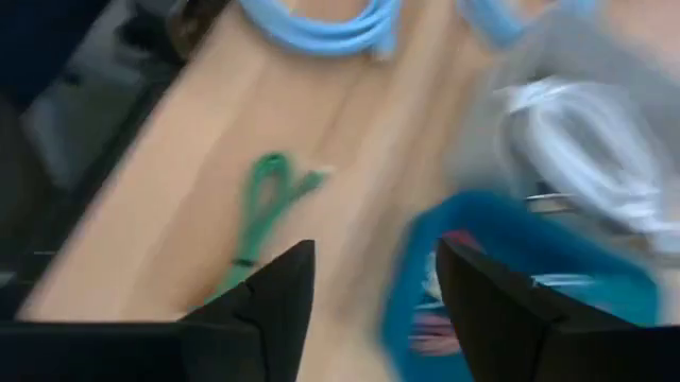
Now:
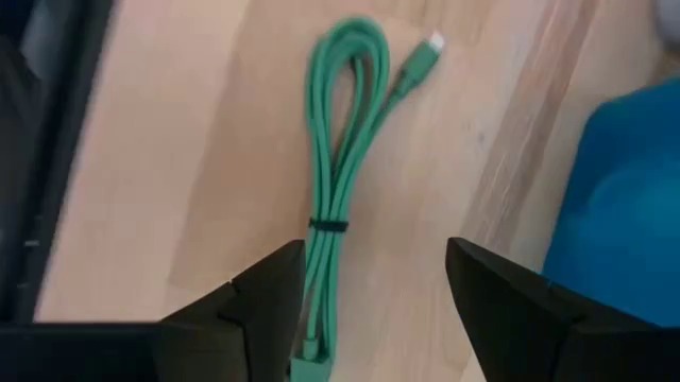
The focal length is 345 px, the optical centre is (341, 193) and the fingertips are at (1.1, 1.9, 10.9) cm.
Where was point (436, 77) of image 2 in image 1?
[322, 187]
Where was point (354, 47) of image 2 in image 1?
[277, 165]
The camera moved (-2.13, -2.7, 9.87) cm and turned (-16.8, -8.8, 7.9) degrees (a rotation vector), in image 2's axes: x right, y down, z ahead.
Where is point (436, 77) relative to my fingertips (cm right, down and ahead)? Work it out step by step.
Same point in image 1: (322, 187)
Lens distortion: small
With the camera's turn undone = (322, 187) rotated by (16.8, 8.8, -7.9) degrees = (368, 81)
Shift in x = 368 − 436 = -68 px
Pixels from centre = 368 − 341 = 27 px
Depth = (focal length × move right − pixels from centre × move ahead) / shift = (345 × (-2.13) − 27 × 9.87) / (-68) = (-734.85 − 266.49) / (-68) = -1001.34 / (-68) = 14.7 cm
Right of the camera = (x − centre x) × depth / focal length = (436 − 341) × 14.7 / 345 = 4.0 cm
Down from the camera = (y − centre y) × depth / focal length = (77 − 193) × 14.7 / 345 = -4.9 cm
Offset = (right, down, depth) − fingertips = (4.0, -4.9, 14.7) − (1.1, 1.9, 10.9) = (2.9, -6.8, 3.8) cm
Would the fingertips close on that exact spot? no
